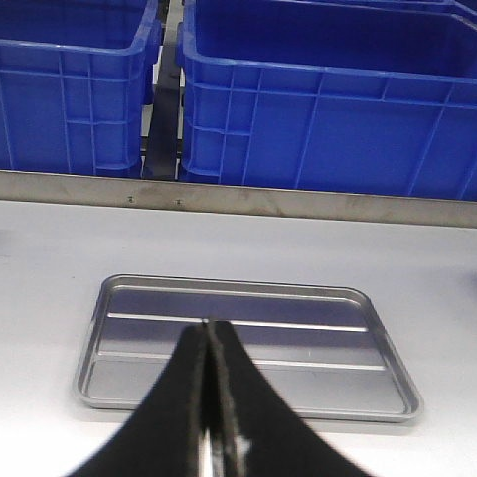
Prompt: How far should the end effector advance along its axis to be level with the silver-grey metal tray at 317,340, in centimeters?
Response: 24.1

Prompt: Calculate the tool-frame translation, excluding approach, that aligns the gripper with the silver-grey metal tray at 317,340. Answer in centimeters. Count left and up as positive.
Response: -9.1, -15.3

